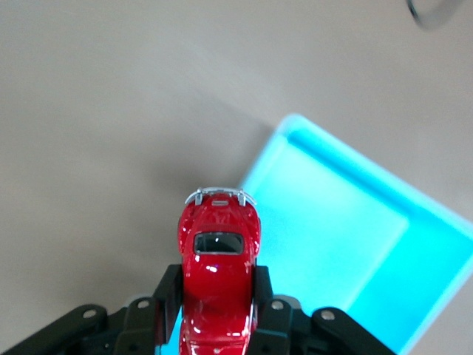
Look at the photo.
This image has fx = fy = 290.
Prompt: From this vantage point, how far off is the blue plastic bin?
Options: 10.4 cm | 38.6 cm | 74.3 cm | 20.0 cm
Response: 38.6 cm

